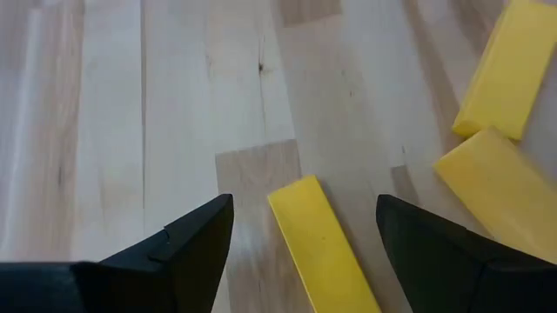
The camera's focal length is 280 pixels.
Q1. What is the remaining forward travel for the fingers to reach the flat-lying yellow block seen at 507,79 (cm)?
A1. 3.9

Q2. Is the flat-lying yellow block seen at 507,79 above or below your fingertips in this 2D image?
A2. above

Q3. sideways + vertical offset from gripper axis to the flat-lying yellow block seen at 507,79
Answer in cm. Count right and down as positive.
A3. 9.6, -4.6

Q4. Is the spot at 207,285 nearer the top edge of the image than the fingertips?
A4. no

